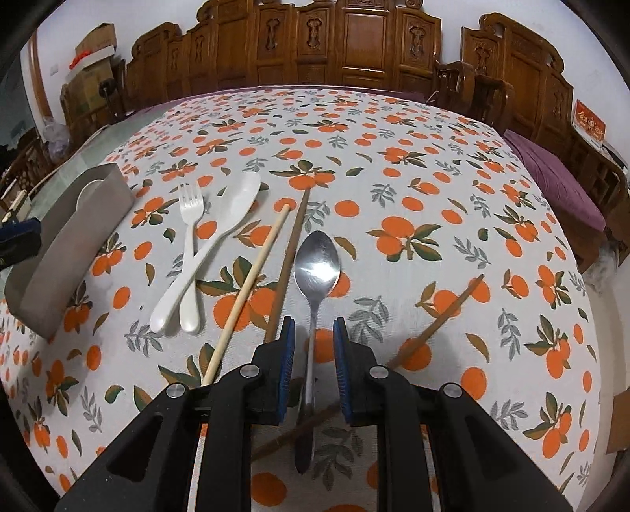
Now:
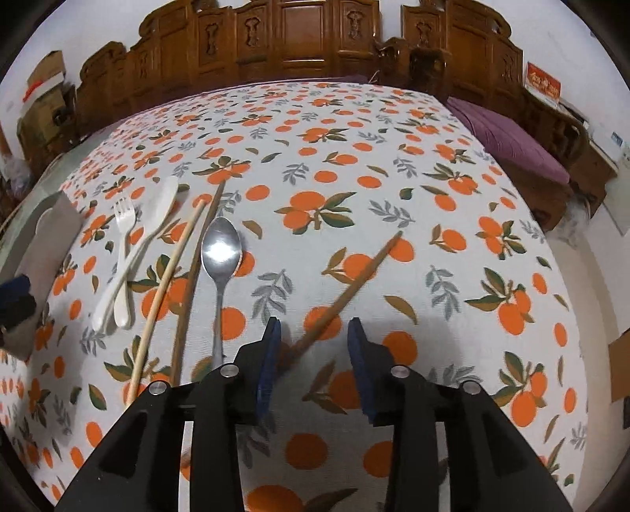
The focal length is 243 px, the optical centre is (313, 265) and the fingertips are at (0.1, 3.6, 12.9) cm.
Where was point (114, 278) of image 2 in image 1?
[179, 273]
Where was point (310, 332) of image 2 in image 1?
[398, 359]
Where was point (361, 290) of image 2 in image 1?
[447, 326]
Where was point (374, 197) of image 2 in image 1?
[457, 234]
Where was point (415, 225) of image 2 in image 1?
[491, 268]
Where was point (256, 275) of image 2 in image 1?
[352, 298]
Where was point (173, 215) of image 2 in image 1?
[252, 214]
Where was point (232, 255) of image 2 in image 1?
[332, 275]
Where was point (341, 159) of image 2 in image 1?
[425, 187]
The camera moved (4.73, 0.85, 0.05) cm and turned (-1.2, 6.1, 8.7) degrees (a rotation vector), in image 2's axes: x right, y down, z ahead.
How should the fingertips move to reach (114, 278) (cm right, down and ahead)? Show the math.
Match in image 1: (179, 273)
Lens distortion: too large to triangulate
Depth by eye ≈ 14.9 cm
Right of the camera ≈ -16.3 cm
Down from the camera ≈ 1.0 cm
From the fingertips = (right, down, depth) - fingertips = (-16.3, 1.0, 14.9) - (0.1, 3.6, 12.9) = (-16.4, -2.6, 2.0) cm
Between the fingers? no
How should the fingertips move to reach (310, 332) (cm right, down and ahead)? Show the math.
Match in image 1: (398, 359)
Lens distortion: too large to triangulate
Depth by eye ≈ 13.0 cm
Right of the camera = (x - centre x) · depth / focal length = (310 - 313) · 13.0 / 243 = -0.2 cm
Down from the camera = (y - centre y) · depth / focal length = (332 - 265) · 13.0 / 243 = 3.6 cm
From the fingertips = (right, down, depth) - fingertips = (-0.2, 3.6, 13.0) - (0.1, 3.6, 12.9) = (-0.3, 0.0, 0.1) cm
Between the fingers? yes
